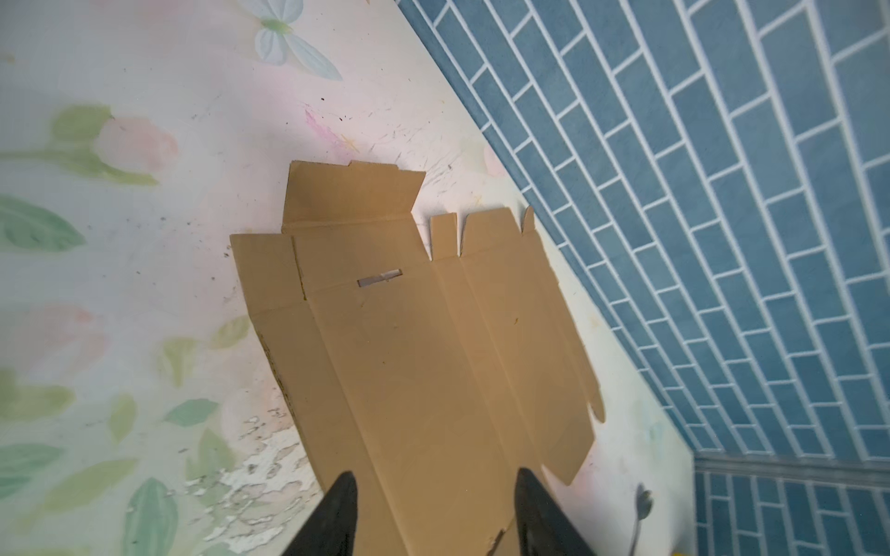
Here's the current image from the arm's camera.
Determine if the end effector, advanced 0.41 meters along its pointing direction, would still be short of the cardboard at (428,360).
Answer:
No.
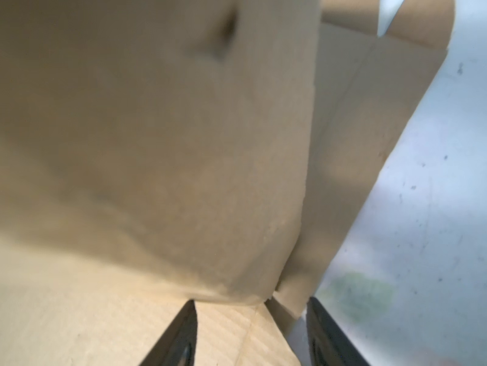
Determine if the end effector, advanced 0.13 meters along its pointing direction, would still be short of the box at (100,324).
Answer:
No.
